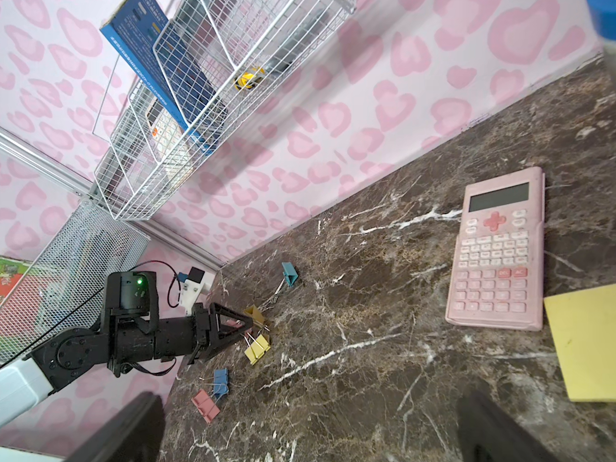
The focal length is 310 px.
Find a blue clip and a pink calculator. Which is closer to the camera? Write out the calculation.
Blue clip: at (291, 276), depth ≈ 60.0 cm
Pink calculator: at (495, 291), depth ≈ 29.0 cm
Comparison: 29.0 < 60.0
Closer to the camera: pink calculator
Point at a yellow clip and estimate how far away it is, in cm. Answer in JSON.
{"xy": [258, 348], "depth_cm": 55.5}
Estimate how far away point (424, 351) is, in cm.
33.1
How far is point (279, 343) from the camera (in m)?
0.534
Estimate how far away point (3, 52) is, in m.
0.576
